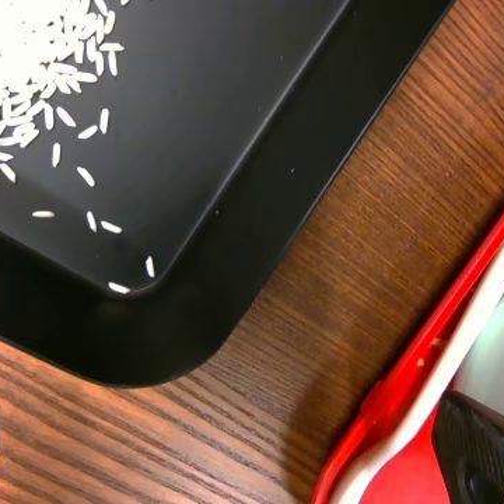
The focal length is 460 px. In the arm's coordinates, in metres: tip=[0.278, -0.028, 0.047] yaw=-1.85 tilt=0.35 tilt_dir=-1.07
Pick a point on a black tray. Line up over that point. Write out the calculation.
Black tray: pixel (128, 342)
Where the gripper would land: (198, 378)
Gap right in the image ≈ -0.015 m
Gap up in the image ≈ 0.003 m
Image right, in the arm's axes = (cos(yaw), sin(yaw)) = (cos(-1.85), sin(-1.85)) = (-0.276, -0.961)
Image up, in the arm's axes = (-sin(yaw), cos(yaw)) = (0.961, -0.276)
Move = gap right × image right + gap up × image up = -0.015 × (-0.276, -0.961) + 0.003 × (0.961, -0.276) = (0.007, 0.014) m
Goal = tip + move = (0.278, -0.028) + (0.007, 0.014) = (0.285, -0.014) m
Length of the move = √(0.007² + 0.014²) = 0.016 m
Already lined up (within 0.02 m)? 0.016 < 0.02, so yes
